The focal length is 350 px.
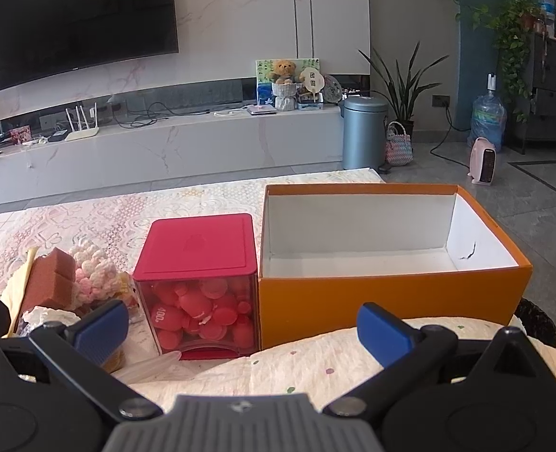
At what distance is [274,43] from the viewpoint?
191.1 centimetres

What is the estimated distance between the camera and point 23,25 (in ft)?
4.622

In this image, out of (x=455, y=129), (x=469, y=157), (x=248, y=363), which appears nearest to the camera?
(x=248, y=363)

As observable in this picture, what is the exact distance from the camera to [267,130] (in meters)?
1.907

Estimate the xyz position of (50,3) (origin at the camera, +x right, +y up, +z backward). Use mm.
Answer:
(-1240, 1256, -1401)

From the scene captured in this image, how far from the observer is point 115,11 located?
1.537 metres

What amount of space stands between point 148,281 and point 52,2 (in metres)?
2.032

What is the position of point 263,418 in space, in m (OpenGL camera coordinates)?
(-0.002, -0.033, -0.055)

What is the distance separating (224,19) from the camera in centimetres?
178.1

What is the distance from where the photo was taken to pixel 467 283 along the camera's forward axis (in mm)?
312

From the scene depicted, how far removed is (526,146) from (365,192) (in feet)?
8.970

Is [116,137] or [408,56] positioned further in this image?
[408,56]

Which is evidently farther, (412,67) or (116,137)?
(412,67)

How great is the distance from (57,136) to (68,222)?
58.17 inches

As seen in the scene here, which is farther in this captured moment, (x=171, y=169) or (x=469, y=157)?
(x=469, y=157)

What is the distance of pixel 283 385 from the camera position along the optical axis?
22.2cm

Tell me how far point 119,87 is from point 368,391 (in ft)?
7.117

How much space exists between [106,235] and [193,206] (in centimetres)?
18.4

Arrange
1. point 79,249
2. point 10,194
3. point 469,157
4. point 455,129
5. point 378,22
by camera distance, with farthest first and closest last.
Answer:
point 455,129 > point 469,157 > point 378,22 > point 10,194 > point 79,249

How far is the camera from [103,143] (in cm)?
172.7

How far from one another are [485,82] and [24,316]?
9.745ft

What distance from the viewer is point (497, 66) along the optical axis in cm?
220.2

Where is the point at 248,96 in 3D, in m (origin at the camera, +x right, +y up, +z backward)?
(-0.167, 0.783, -2.063)
